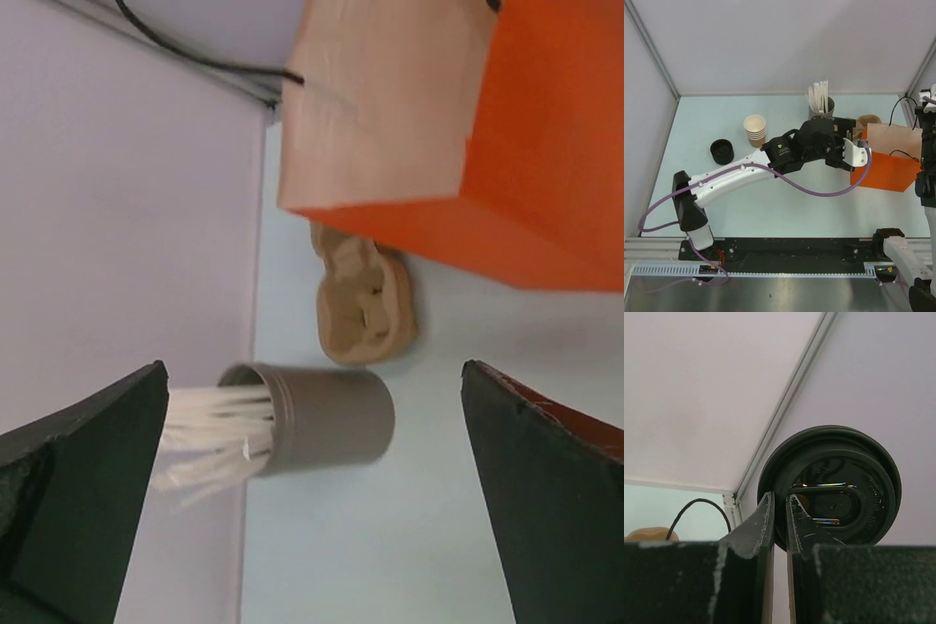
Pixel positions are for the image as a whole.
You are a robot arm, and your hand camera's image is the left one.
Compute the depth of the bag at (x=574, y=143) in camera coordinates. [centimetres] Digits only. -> 23.9
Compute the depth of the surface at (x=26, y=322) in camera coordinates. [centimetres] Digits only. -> 56.8
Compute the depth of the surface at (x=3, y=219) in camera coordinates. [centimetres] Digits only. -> 56.2
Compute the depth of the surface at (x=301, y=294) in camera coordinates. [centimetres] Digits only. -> 66.4
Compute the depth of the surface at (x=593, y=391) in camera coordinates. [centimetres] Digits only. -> 38.4
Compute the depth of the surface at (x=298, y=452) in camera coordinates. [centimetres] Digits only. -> 44.7
